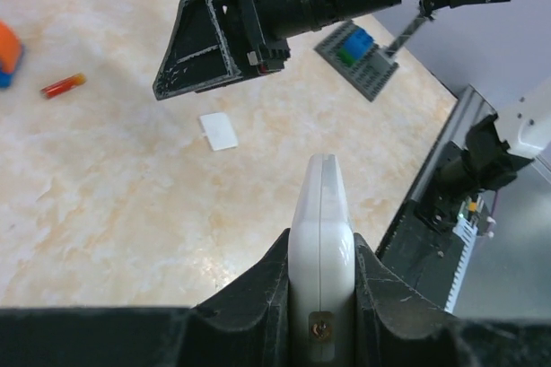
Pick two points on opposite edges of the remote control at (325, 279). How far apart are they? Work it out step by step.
Physical size ≈ 1.6 cm
Endpoints: (289, 279), (354, 279)
Size in the image = 354 - 289 = 65 px
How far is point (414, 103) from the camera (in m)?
0.710
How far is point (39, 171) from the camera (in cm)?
35.6
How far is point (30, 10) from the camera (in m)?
0.418
